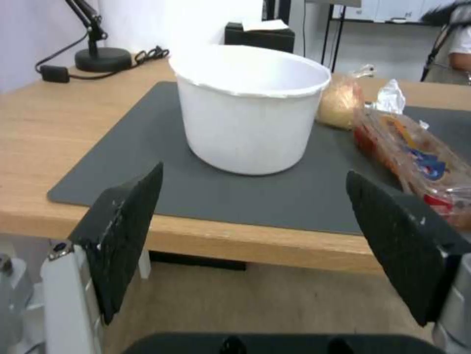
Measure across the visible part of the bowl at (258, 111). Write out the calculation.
Real size ≈ 18.4 cm
Edges: (179, 99), (313, 121)
Apparent size = √((313 − 179)² + (121 − 99)²) = 136 px
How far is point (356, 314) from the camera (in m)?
1.105
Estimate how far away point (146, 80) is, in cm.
61.9
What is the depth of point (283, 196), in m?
0.305
